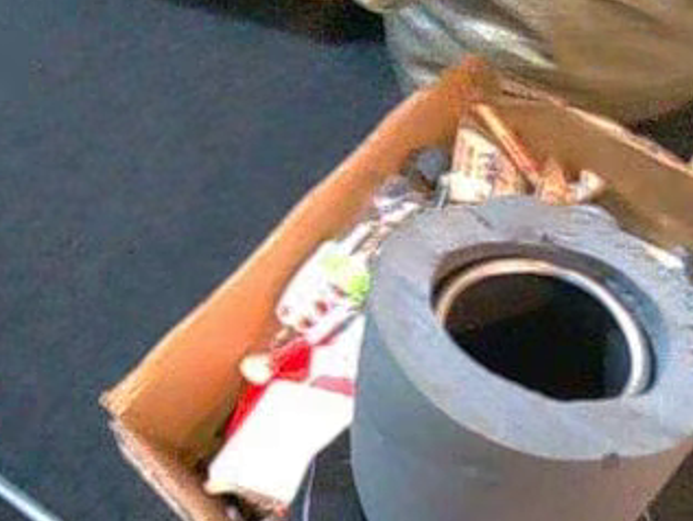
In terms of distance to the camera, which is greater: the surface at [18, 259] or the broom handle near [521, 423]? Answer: The surface at [18, 259]
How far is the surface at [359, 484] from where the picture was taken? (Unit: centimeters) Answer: 7.3 centimeters
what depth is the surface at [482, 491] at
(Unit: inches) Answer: 2.4 inches
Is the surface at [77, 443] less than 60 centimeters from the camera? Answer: Nope
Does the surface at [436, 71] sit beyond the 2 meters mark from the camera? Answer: Nope
